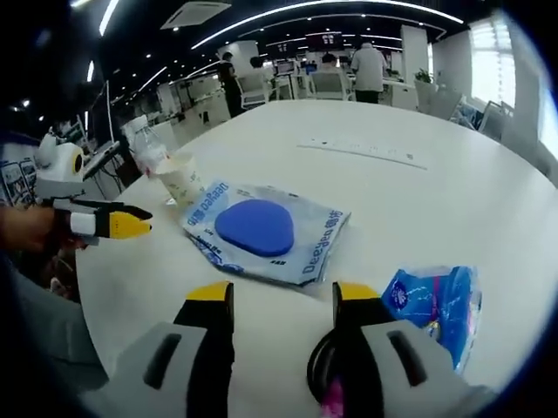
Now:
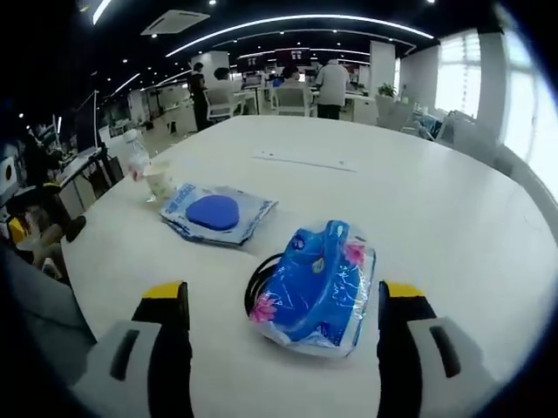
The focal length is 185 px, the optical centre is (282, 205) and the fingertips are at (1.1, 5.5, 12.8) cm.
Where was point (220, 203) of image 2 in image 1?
[263, 212]
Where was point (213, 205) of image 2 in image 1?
[253, 216]
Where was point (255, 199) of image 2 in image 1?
[316, 208]
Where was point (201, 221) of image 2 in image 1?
[238, 241]
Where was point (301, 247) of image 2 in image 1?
[402, 303]
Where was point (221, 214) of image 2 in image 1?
[266, 231]
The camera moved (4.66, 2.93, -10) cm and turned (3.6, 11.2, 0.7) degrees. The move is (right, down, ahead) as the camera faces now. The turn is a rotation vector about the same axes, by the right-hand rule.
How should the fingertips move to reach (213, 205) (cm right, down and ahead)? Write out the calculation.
In image 1: (253, 216)
Lens distortion: small
Corrected for the turn = (253, 216) rotated by (-3.6, -11.2, -0.7) degrees = (214, 229)
Shift in y = 229 - 205 = 24 px
Pixels from centre = 229 - 205 = 24 px
Depth = (focal length * move down - pixels from centre * move ahead) / shift = (185 * 2.93 - 24 * (-10)) / 24 = (542.05 - (-240)) / 24 = 782.05 / 24 = 32.6 cm
Right of the camera ≈ -12.9 cm
Down from the camera ≈ 0.0 cm
From the fingertips = (right, down, depth) - fingertips = (-12.9, 0.0, 32.6) - (1.1, 5.5, 12.8) = (-14.0, -5.5, 19.8) cm
Between the fingers? no
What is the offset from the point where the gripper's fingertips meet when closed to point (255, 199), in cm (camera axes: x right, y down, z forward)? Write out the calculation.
In image 1: (316, 208)
Lens distortion: small
Corrected for the turn = (316, 208) rotated by (-3.6, -11.2, -0.7) degrees = (280, 219)
Shift in x = 280 - 255 = 25 px
Pixels from centre = 280 - 282 = -2 px
Depth = (focal length * move right - pixels from centre * move ahead) / shift = (185 * 4.66 - (-2) * (-10)) / 25 = (862.1 - 20) / 25 = 842.1 / 25 = 33.7 cm
Right of the camera = (x - centre x) * depth / focal length = (255 - 282) * 33.7 / 185 = -4.9 cm
Down from the camera = (y - centre y) * depth / focal length = (199 - 205) * 33.7 / 185 = -1.1 cm
From the fingertips = (right, down, depth) - fingertips = (-4.9, -1.1, 33.7) - (1.1, 5.5, 12.8) = (-6.0, -6.6, 20.9) cm
Between the fingers? no
